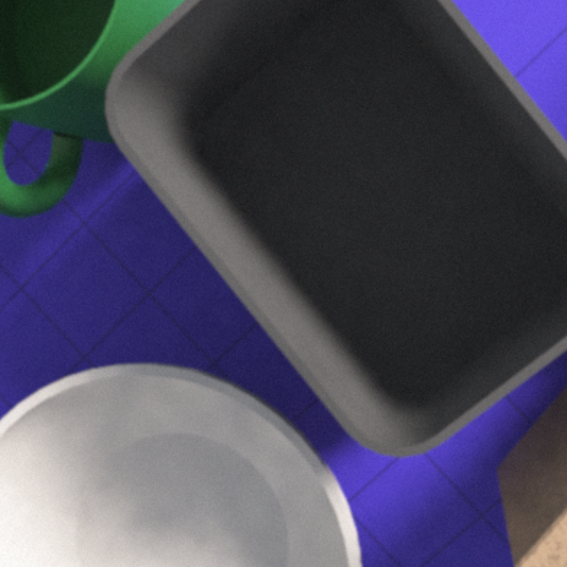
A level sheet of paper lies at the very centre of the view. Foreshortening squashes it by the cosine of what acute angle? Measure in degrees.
11°
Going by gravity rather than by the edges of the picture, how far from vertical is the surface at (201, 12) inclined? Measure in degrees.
0°
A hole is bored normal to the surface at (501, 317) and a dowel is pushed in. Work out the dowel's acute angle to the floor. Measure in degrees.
90°
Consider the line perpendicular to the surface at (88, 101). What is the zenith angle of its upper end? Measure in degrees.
90°
